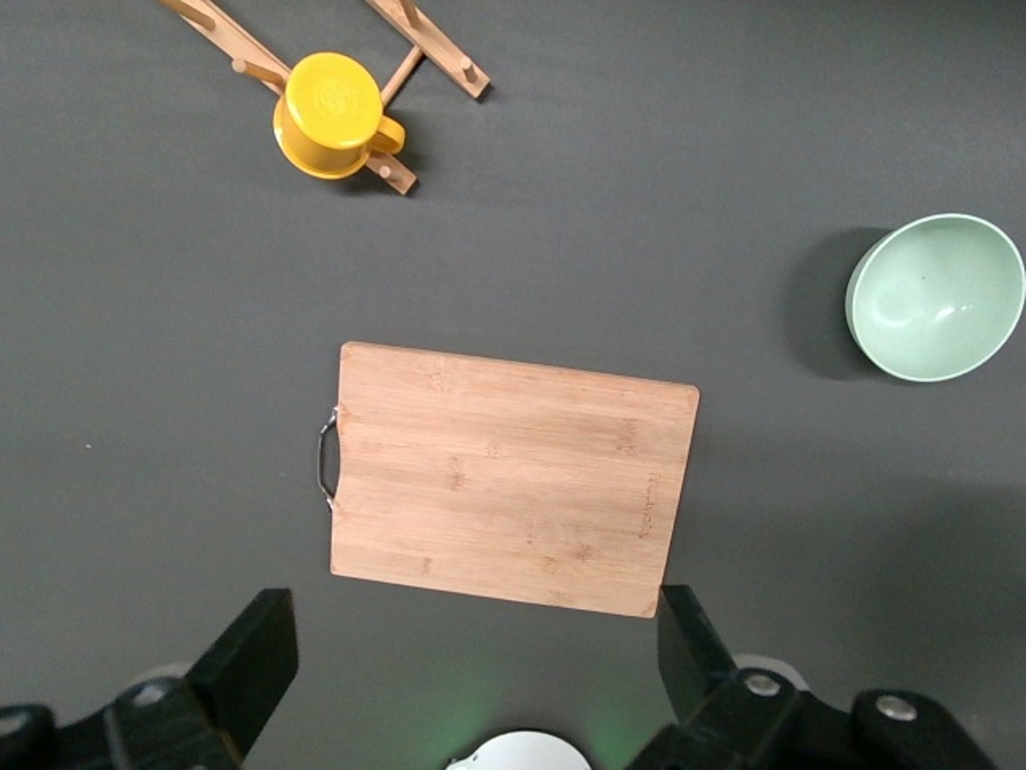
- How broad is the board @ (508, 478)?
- 12.7 inches
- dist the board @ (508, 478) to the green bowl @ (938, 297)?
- 16.2 inches
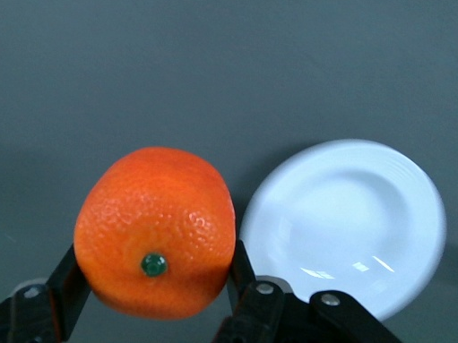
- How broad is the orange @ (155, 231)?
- 2.3 inches
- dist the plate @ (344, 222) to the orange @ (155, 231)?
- 13.5 inches
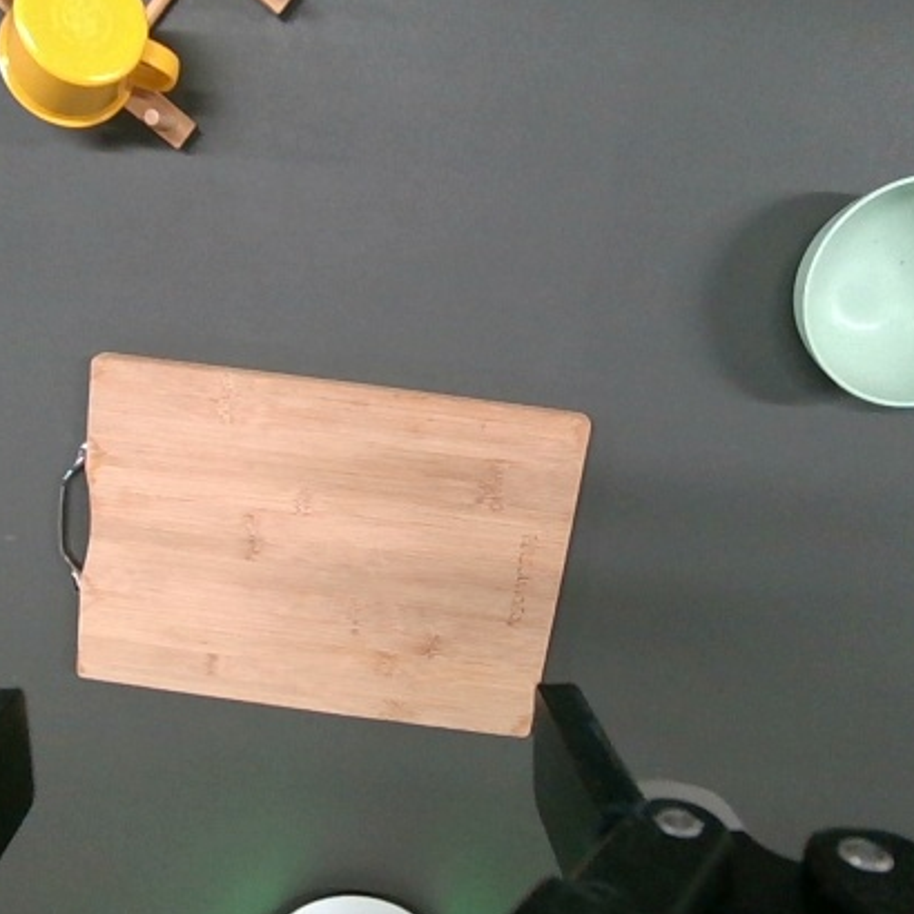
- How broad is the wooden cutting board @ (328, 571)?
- 12.8 inches
